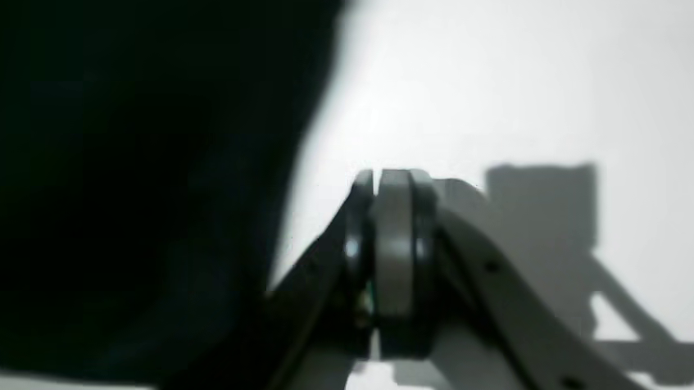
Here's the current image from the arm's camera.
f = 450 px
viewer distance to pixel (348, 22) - 6.5 inches
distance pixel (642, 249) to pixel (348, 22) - 5.3 inches
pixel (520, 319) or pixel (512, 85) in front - pixel (520, 319)
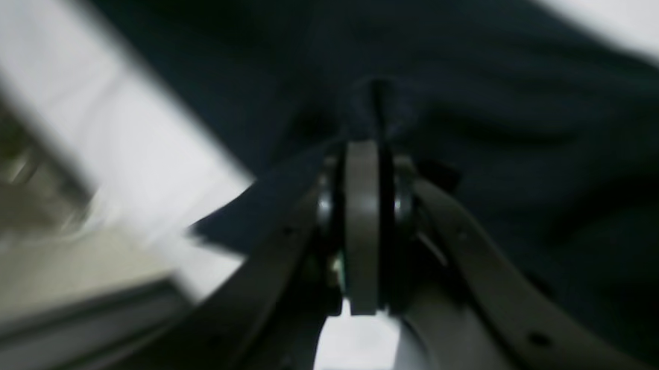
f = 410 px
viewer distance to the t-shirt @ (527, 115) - 8.0 inches
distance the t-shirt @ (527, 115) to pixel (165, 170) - 8.9 inches
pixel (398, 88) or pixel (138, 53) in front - pixel (398, 88)
